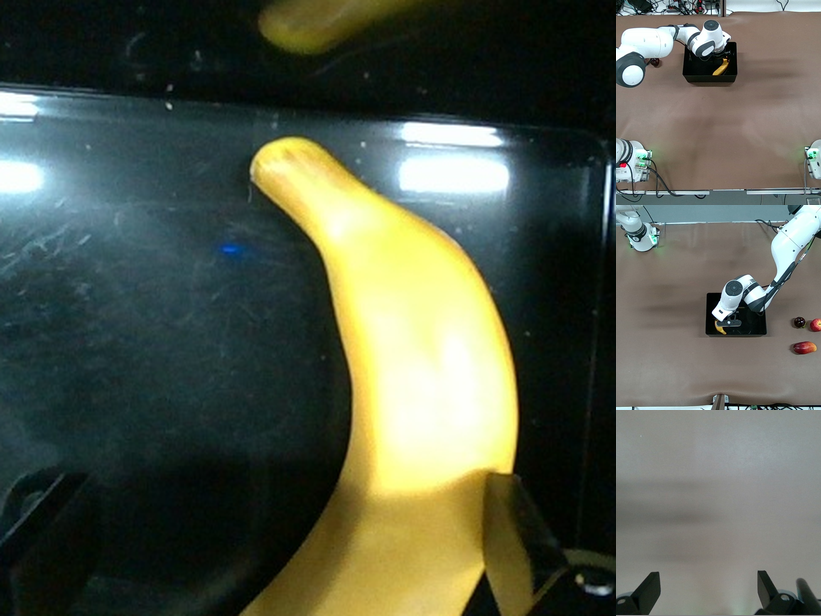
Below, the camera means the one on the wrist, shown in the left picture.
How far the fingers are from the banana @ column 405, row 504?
3.2 cm
